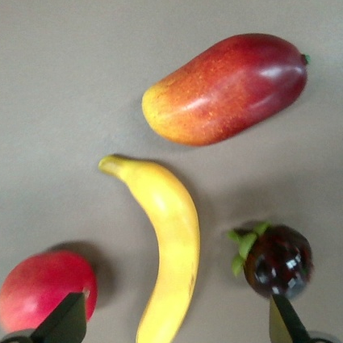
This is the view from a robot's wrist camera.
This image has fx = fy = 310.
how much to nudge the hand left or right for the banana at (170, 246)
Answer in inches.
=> 0.5 in left
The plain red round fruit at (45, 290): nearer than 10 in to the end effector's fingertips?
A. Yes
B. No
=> A
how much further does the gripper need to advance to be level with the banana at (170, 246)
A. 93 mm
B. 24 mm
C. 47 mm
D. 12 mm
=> A
